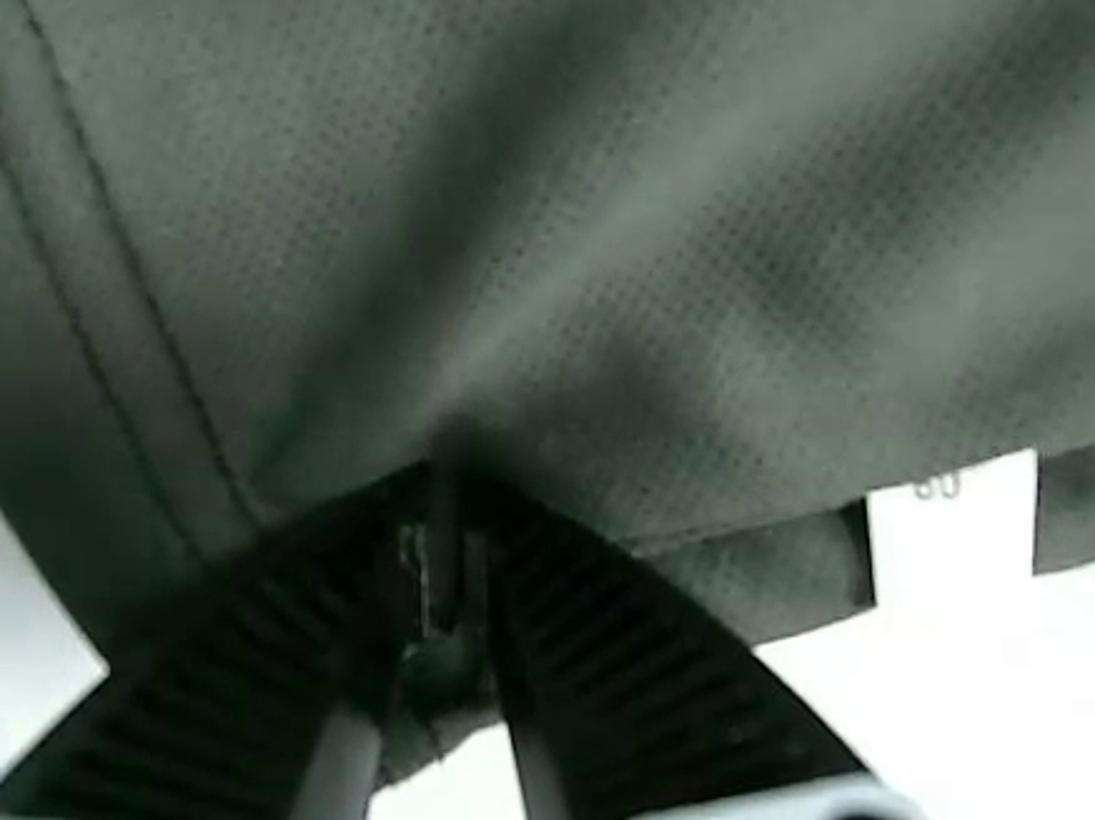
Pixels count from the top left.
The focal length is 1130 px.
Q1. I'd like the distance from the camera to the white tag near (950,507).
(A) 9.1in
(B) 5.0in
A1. B

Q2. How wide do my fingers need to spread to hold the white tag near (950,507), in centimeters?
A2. 1.8cm

